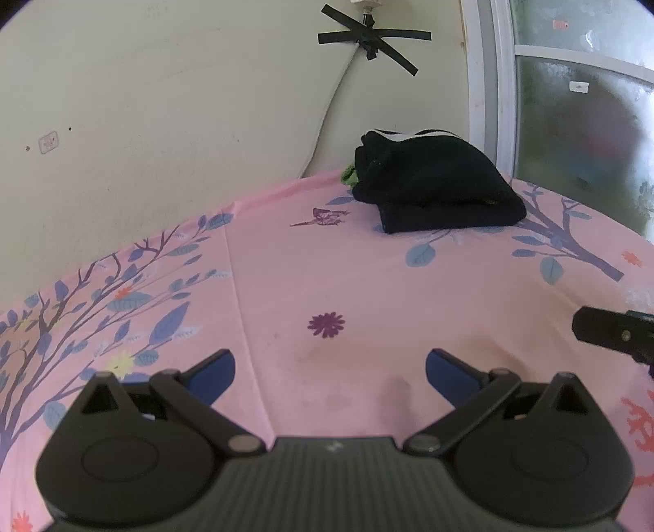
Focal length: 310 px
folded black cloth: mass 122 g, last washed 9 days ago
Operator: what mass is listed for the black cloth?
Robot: 122 g
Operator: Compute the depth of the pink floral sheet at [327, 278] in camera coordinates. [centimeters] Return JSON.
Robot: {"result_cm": 26.7}
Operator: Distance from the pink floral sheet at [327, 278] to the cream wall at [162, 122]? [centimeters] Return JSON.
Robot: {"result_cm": 31.9}
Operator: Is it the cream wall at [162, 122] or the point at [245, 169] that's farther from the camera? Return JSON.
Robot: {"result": "point at [245, 169]"}
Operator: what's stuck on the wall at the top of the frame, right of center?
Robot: Crossed strips of black tape over a white cable
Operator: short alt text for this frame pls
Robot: Robot gripper facing folded black fabric on a bed
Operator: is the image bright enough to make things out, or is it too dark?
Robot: It's bright enough, with fairly even light across the scene.
